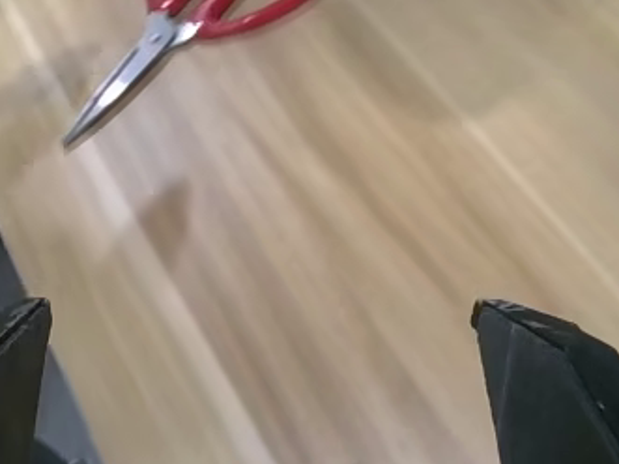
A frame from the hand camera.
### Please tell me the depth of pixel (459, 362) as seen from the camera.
10.3 in

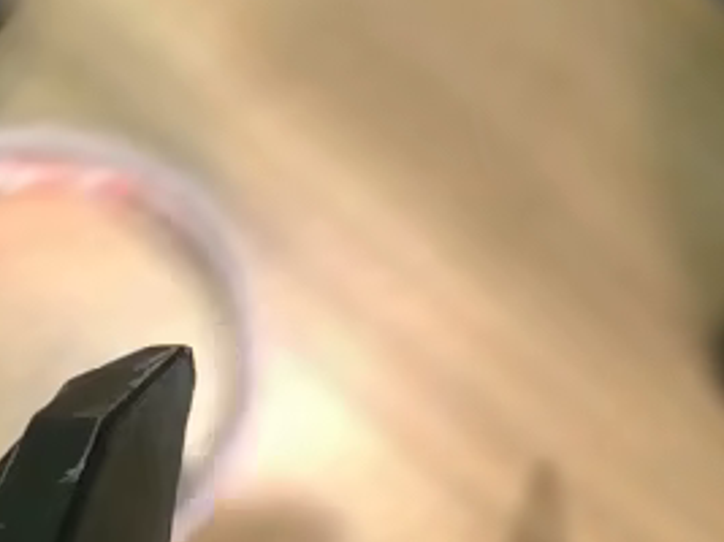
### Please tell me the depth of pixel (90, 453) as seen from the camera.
3.7 in

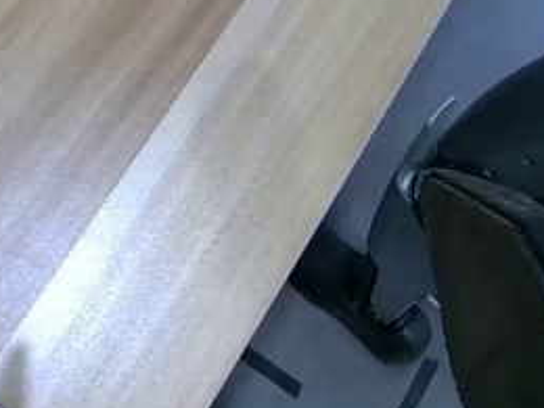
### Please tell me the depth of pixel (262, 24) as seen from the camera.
9.7 in

